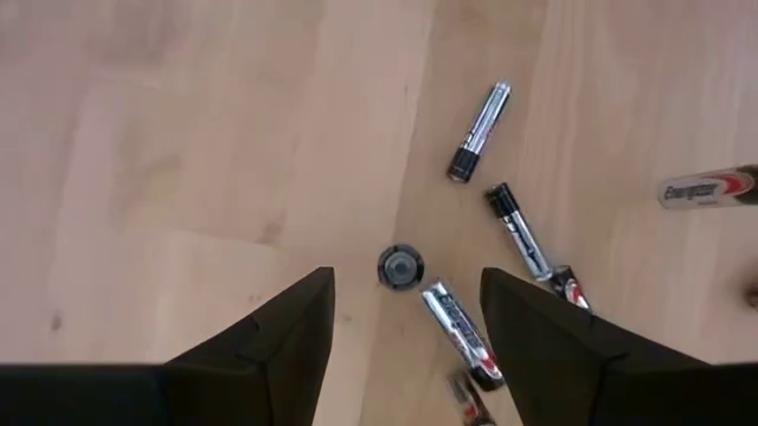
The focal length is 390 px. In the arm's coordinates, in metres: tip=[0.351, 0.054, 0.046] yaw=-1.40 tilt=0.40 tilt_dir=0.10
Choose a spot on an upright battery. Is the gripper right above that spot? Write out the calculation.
Upright battery: at (402, 266)
Going straight down, the gripper lands at: (405, 270)
Error right in the picture ~ -0.001 m
Error up in the picture ~ 0.001 m
Picture right, in the arm's axes = (cos(yaw), sin(yaw)) = (cos(-1.40), sin(-1.40)) = (0.170, -0.985)
Picture up, in the arm's axes = (-sin(yaw), cos(yaw)) = (0.985, 0.170)
Move = error right * picture right + error up * picture up = -0.001 * (0.170, -0.985) + 0.001 * (0.985, 0.170) = (0.001, 0.001) m
Target = tip + move = (0.351, 0.054) + (0.001, 0.001) = (0.352, 0.055) m
Distance to move = sqrt(0.001**2 + 0.001**2) = 0.001 m
Lined up (within 0.02 m)? 0.001 < 0.02, so yes
